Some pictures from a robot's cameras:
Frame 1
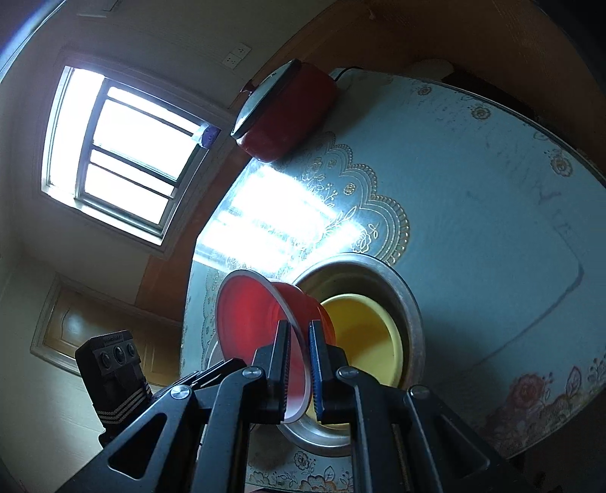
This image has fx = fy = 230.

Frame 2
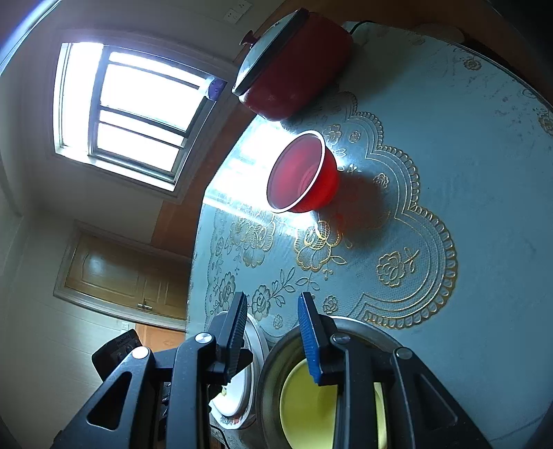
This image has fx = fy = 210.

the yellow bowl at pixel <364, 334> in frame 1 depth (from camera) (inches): 7.6
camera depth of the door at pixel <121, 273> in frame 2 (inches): 91.6
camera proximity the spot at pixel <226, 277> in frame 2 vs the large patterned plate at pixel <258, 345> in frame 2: large patterned plate at pixel <258, 345> in frame 2
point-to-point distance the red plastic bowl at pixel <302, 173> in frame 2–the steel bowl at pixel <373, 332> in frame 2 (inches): 9.8
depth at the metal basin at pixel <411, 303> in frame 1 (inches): 5.5
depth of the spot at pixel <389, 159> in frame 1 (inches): 10.7
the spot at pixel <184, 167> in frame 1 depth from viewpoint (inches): 56.6
